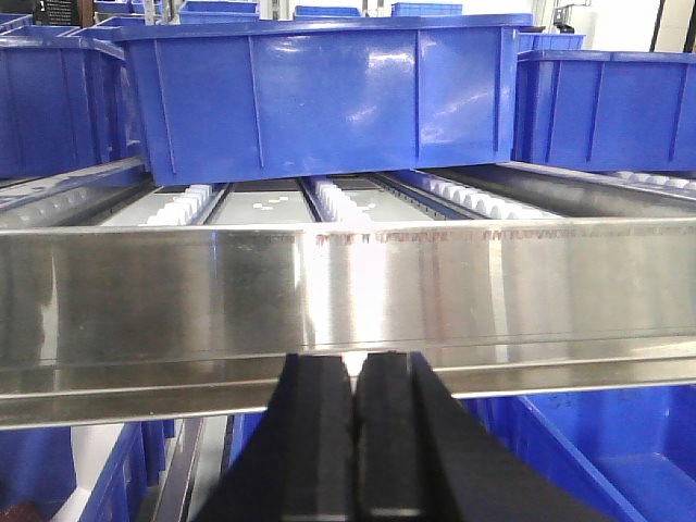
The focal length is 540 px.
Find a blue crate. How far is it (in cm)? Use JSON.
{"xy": [302, 113], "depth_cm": 62.0}
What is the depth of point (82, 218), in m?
0.48
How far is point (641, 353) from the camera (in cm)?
30.5
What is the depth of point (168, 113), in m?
0.60
